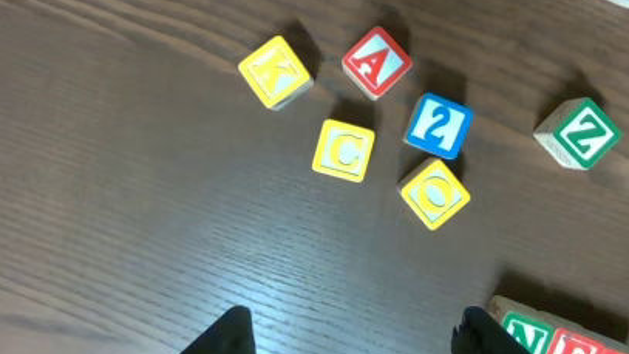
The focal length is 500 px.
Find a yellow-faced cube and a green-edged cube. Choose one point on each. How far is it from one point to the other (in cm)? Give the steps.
Yellow-faced cube: at (433, 194), depth: about 28.1 cm
Green-edged cube: at (578, 133), depth: about 27.9 cm
Offset in the image plane: about 8.8 cm
Depth offset = 28.1 - 27.9 = 0.2 cm
Straight-line distance = sqrt(offset in the image plane^2 + depth offset^2) = sqrt(8.8^2 + 0.2^2) = 8.8 cm
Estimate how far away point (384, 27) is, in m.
0.307
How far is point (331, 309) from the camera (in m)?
0.315
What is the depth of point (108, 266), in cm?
31.5
